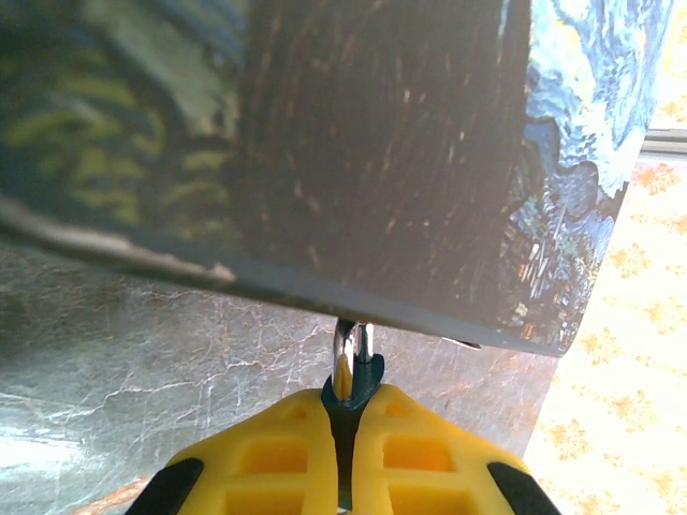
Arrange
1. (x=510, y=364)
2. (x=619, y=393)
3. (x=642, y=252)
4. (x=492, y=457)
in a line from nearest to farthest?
(x=492, y=457) → (x=510, y=364) → (x=619, y=393) → (x=642, y=252)

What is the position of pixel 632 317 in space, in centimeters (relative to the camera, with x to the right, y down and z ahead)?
(43.2, 8.6, 61.3)

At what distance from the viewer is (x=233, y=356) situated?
0.129m

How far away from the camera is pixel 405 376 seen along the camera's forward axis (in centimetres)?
22.2

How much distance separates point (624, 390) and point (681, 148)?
15.01 inches

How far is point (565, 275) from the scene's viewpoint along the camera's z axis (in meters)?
0.109

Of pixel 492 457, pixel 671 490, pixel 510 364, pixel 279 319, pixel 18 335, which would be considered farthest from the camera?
pixel 671 490

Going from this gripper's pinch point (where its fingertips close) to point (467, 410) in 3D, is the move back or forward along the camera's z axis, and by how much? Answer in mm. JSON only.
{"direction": "forward", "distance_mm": 224}

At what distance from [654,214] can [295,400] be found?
2.488ft

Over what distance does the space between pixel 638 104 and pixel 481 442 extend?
10.6 centimetres

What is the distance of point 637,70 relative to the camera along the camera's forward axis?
106mm

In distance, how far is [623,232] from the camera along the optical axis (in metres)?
0.663

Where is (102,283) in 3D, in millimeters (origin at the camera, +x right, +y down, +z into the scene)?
(-53, 6, 95)

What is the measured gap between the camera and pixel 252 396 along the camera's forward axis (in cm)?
14.0

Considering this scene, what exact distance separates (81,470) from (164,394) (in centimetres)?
2.5

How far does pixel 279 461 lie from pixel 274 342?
0.232 ft

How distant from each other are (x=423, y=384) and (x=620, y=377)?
0.507 meters

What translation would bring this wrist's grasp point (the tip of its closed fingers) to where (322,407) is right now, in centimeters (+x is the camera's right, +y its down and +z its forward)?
(-0.4, -0.5, -1.1)

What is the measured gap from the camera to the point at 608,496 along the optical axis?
0.553 m

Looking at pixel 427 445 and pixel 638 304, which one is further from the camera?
pixel 638 304

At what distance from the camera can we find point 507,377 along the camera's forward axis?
382 millimetres

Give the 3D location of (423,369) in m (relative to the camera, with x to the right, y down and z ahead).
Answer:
(0.048, 0.063, 0.237)

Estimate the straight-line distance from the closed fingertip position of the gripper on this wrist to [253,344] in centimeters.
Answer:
5.0

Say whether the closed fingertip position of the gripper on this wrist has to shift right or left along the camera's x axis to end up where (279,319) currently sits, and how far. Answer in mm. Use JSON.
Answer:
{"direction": "left", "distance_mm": 21}

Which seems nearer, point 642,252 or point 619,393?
point 619,393

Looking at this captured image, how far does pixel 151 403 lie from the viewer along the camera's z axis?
0.366 feet

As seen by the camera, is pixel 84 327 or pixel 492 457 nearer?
pixel 492 457
